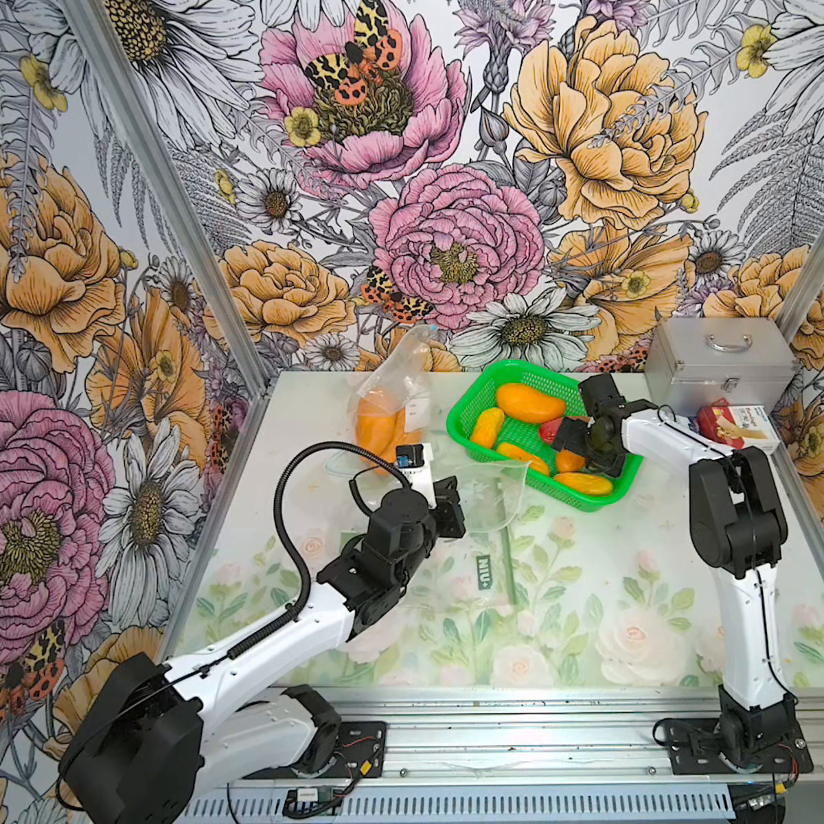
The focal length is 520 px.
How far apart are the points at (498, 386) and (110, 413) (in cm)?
69.7
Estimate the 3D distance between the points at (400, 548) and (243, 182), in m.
0.725
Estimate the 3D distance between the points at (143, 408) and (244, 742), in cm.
57.3
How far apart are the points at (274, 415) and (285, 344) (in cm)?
16.6
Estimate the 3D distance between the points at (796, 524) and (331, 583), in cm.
88.2
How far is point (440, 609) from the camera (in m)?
0.893
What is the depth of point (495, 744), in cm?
77.0
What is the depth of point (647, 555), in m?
0.958
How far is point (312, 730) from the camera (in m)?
0.633
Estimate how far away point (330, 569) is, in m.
0.607
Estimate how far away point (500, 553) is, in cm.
96.1
